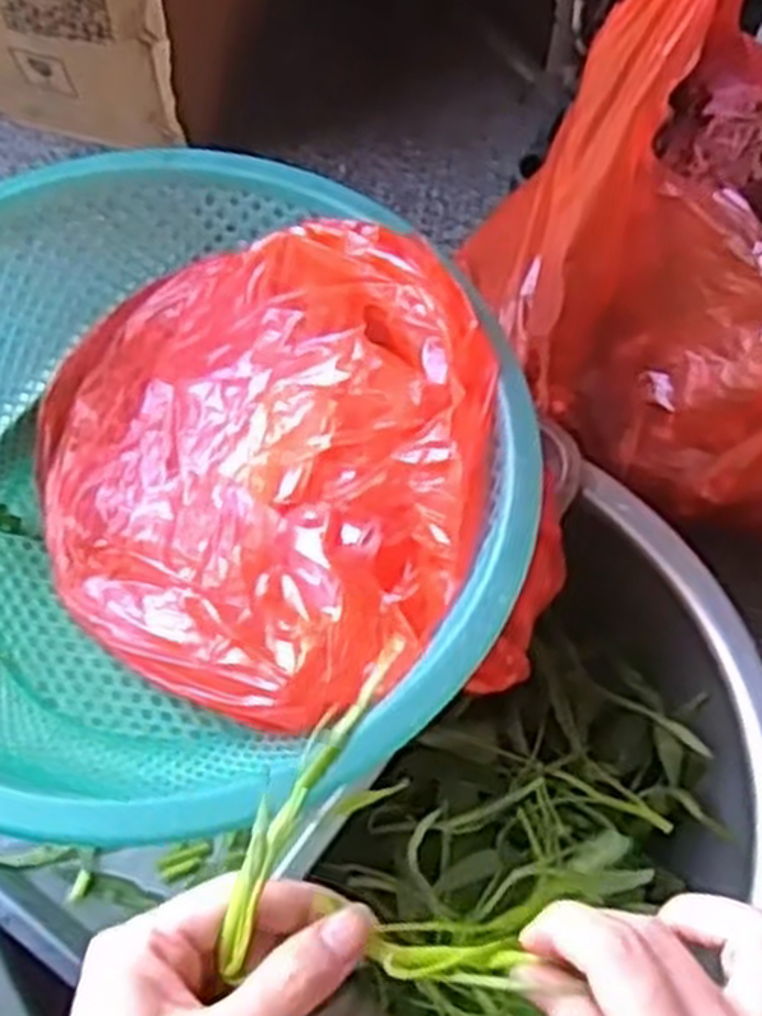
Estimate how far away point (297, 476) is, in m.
0.523
